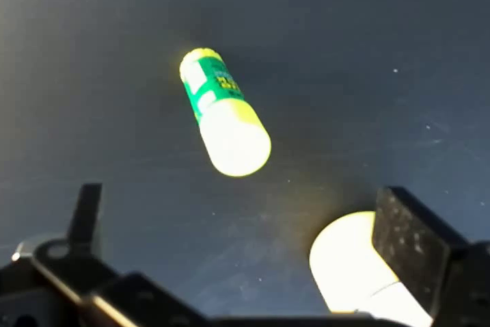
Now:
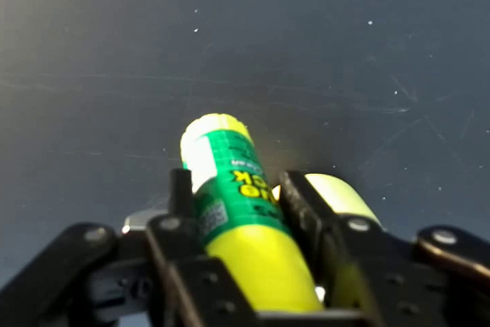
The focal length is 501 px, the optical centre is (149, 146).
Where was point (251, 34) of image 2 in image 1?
[283, 100]
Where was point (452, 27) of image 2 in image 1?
[477, 61]
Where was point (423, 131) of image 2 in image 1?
[460, 155]
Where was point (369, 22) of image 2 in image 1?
[395, 70]
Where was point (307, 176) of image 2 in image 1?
[354, 213]
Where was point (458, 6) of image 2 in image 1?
[480, 41]
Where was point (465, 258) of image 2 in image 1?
on the gripper
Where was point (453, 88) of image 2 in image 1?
[484, 113]
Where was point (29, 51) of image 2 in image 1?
[77, 150]
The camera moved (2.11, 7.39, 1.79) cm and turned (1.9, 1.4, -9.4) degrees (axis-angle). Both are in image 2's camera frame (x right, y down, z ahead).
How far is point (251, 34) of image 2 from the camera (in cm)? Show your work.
In image 1: (283, 100)
Lens distortion: small
Corrected for the turn = (283, 100) rotated by (-1.9, -1.4, 9.4) degrees = (274, 138)
Parallax in y = 138 - 34 = 104 px
Pixels from centre = 138 - 146 = -8 px
Depth = (focal length × move down - pixels from centre × move ahead) / parallax = (501 × 7.39 - (-8) × 1.79) / 104 = (3702.39 - (-14.32)) / 104 = 3716.71 / 104 = 35.7 cm
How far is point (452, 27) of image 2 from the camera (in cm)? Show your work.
In image 1: (477, 61)
Lens distortion: small
Corrected for the turn = (477, 61) rotated by (-1.9, -1.4, 9.4) degrees = (467, 132)
Parallax in y = 132 - 27 = 105 px
Pixels from centre = 132 - 146 = -14 px
Depth = (focal length × move down - pixels from centre × move ahead) / parallax = (501 × 7.39 - (-14) × 1.79) / 105 = (3702.39 - (-25.06)) / 105 = 3727.45 / 105 = 35.5 cm
